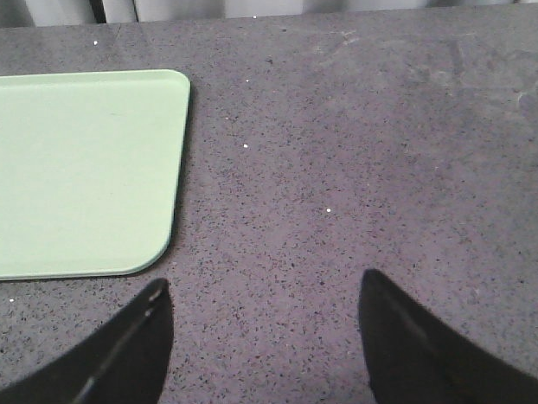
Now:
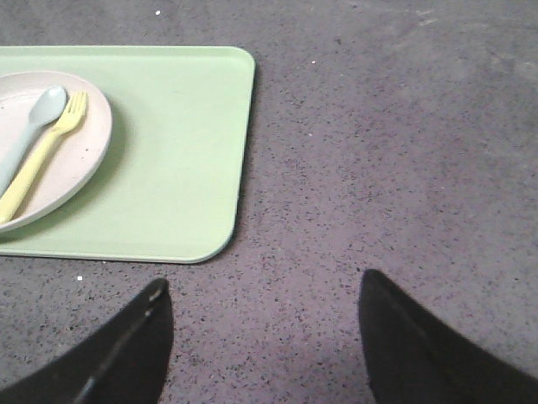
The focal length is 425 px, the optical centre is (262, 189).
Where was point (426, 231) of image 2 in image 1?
[355, 225]
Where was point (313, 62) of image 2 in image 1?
[247, 81]
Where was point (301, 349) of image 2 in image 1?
[239, 346]
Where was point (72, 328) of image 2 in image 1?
[2, 350]
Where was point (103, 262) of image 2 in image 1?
[36, 282]
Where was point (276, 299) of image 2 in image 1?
[214, 301]
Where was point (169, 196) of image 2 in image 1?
[105, 212]
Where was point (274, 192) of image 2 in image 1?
[211, 201]
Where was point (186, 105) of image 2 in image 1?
[123, 125]
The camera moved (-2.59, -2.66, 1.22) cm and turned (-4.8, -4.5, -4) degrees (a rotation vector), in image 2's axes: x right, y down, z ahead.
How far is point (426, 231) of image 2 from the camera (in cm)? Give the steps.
In image 1: (355, 225)
Lens distortion: small
Without the rotation = (355, 225) rotated by (4.8, 4.5, 4) degrees = (389, 197)
Parallax in x = 389 - 426 = -37 px
Pixels from centre = 389 - 262 = 127 px
Depth = (focal length × move right - pixels from centre × move ahead) / parallax = (425 × (-2.59) - 127 × 1.22) / (-37) = (-1100.75 - 154.94) / (-37) = -1255.69 / (-37) = 33.9 cm
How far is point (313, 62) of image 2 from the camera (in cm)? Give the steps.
In image 1: (247, 81)
Lens distortion: small
Without the rotation = (247, 81) rotated by (4.8, 4.5, 4) degrees = (289, 42)
Parallax in x = 289 - 313 = -24 px
Pixels from centre = 289 - 262 = 27 px
Depth = (focal length × move right - pixels from centre × move ahead) / parallax = (425 × (-2.59) - 27 × 1.22) / (-24) = (-1100.75 - 32.94) / (-24) = -1133.69 / (-24) = 47.2 cm
